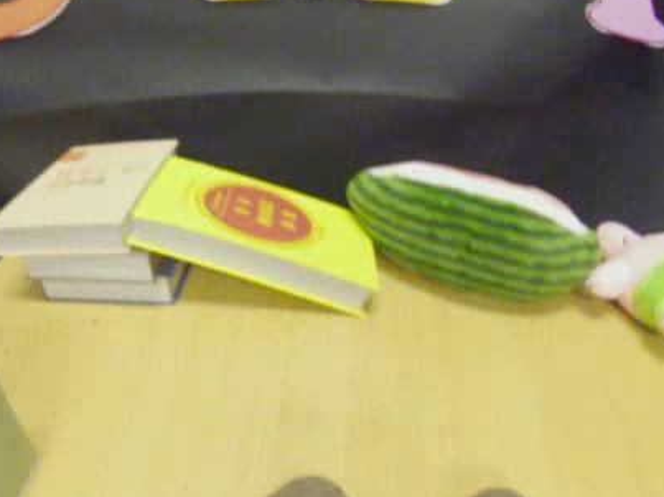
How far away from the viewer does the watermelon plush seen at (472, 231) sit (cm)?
Approximately 55.5 cm.

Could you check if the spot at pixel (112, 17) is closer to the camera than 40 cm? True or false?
False

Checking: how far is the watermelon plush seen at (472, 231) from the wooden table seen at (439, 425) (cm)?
23.8 cm

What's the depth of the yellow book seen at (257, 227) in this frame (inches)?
It's about 21.9 in away.

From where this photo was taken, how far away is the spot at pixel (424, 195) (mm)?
I'd estimate 573 mm.

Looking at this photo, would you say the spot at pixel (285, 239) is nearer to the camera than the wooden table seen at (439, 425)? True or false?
False

